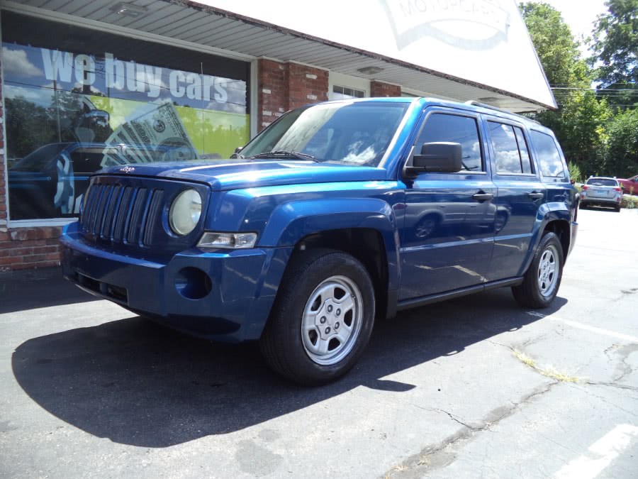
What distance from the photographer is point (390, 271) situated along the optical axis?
3676 mm

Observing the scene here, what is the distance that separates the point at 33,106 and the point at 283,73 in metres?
4.14

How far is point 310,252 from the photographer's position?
10.8 ft

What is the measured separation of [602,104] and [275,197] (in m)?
41.5

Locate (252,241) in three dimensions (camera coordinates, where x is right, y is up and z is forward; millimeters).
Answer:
(-368, -12, 2936)

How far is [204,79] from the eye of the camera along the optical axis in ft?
28.5

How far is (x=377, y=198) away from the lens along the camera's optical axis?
11.7 feet

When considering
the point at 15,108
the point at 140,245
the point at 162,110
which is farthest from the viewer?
the point at 162,110

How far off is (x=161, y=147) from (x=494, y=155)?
5417 millimetres

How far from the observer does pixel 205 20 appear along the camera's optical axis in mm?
6980

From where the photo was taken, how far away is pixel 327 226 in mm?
3225

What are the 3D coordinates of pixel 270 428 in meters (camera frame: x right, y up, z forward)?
(-0.26, -1.02, 2.89)

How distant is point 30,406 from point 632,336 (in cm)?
492

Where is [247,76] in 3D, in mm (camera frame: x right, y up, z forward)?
(-1243, 2805, 9242)

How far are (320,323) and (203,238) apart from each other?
0.95 metres

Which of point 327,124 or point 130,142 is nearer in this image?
point 327,124

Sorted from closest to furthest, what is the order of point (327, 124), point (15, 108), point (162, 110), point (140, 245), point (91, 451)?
point (91, 451) < point (140, 245) < point (327, 124) < point (15, 108) < point (162, 110)

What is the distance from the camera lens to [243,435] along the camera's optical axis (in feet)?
9.18

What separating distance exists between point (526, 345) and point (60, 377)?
357 centimetres

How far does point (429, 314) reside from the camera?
17.7 feet

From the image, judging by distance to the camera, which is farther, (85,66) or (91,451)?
(85,66)

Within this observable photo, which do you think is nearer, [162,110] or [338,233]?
[338,233]

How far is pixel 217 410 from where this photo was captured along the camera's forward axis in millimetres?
3059
